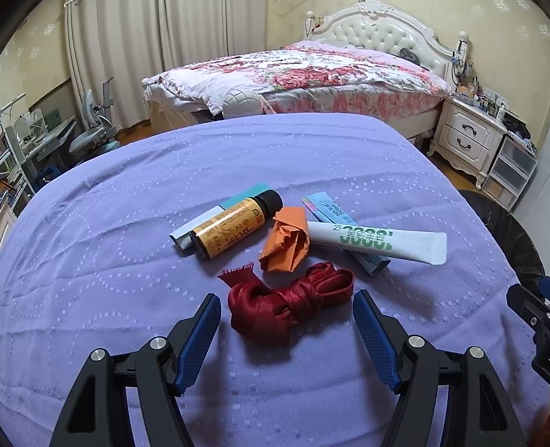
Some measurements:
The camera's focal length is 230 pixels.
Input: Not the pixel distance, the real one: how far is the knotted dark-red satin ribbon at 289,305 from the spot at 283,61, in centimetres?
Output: About 122.9 cm.
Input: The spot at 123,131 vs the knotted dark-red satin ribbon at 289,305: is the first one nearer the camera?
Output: No.
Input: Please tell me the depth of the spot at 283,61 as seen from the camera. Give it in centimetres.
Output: About 96.2 cm.
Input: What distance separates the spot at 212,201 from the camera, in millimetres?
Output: About 194 mm.
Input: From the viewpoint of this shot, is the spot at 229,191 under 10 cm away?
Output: No.
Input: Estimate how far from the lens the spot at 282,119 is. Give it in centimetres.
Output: About 32.2 cm.
